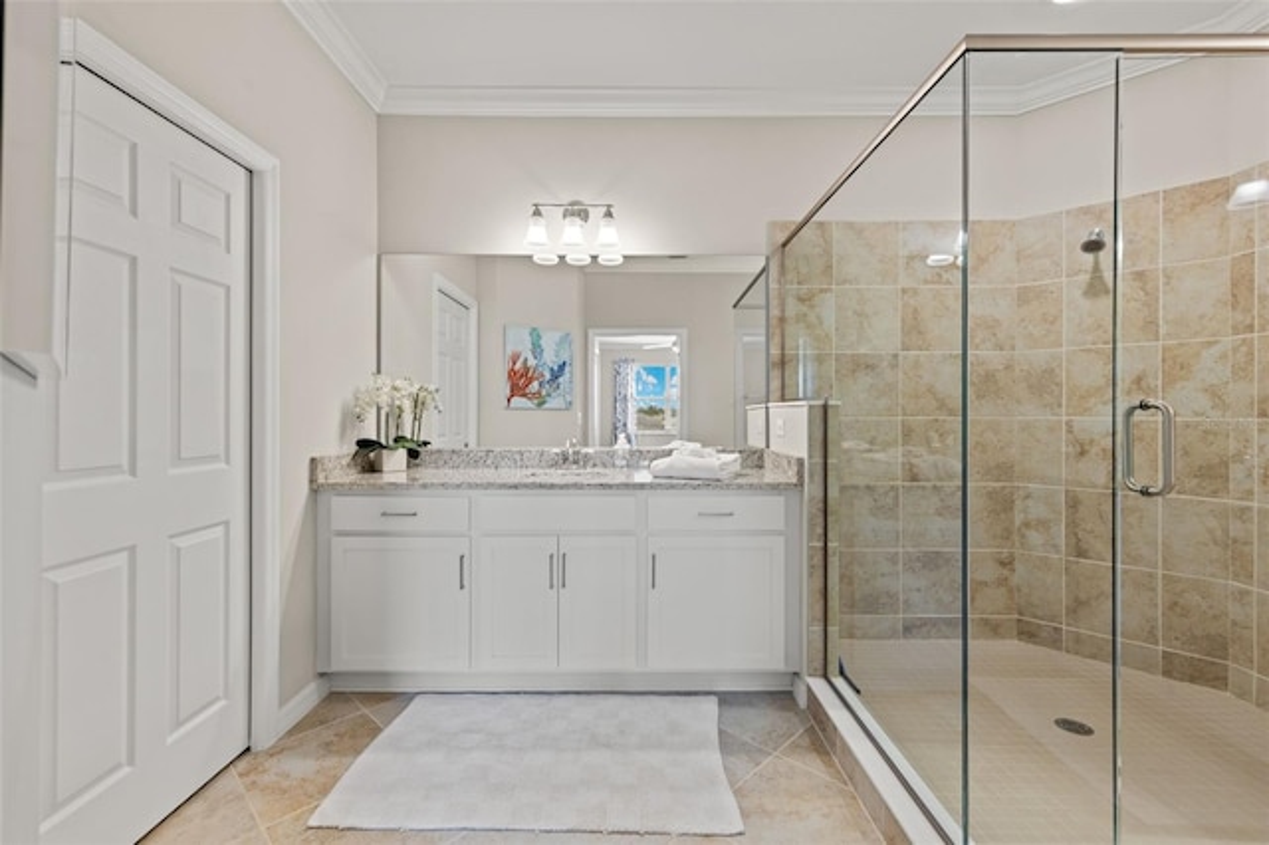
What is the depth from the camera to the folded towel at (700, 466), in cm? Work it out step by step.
Opposite edges: (650, 464), (740, 466)
True size parallel to the image plane ≈ 36.4 cm
Size in the image = √((740 − 650)² + (466 − 464)²) = 90 px
Focal length ≈ 650 px
Distance = focal length × true size / size in the image = 650 × 36.4 / 90 = 262.9 cm
